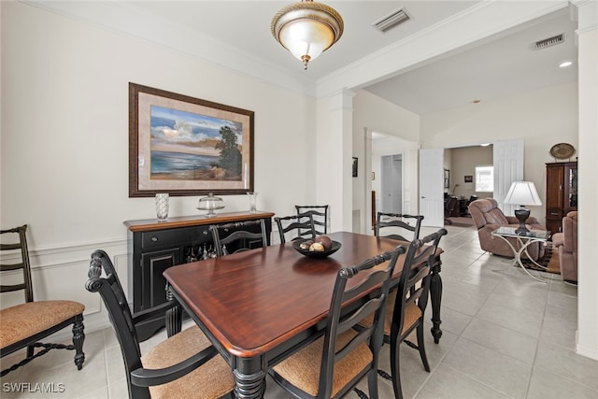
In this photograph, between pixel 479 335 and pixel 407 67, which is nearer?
pixel 479 335

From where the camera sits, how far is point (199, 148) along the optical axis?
113 inches

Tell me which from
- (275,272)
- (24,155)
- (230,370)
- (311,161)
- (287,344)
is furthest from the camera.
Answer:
(311,161)

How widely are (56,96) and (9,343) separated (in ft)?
5.97

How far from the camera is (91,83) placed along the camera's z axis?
88.0 inches

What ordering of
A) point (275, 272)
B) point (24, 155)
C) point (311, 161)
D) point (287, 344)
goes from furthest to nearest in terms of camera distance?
point (311, 161) → point (24, 155) → point (275, 272) → point (287, 344)

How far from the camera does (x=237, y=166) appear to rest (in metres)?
3.21

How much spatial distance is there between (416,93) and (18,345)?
6.41 metres

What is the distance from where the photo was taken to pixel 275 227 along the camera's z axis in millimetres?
3670

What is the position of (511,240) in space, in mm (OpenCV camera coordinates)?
(3426, 663, 4094)

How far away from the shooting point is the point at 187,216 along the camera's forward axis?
2781 mm

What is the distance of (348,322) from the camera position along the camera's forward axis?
3.37 ft

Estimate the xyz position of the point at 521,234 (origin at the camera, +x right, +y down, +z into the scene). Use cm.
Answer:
(304, 47, 347)

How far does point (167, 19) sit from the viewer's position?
260 cm

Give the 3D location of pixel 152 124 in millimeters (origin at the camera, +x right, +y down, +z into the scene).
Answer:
(-1475, -754, 2562)

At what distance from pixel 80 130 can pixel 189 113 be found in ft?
3.19

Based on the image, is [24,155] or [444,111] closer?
[24,155]

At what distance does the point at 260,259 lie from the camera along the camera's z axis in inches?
68.4

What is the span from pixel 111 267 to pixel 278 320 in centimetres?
84

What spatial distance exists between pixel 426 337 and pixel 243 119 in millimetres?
3043

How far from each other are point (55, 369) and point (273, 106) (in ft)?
11.1

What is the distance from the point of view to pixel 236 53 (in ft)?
10.4
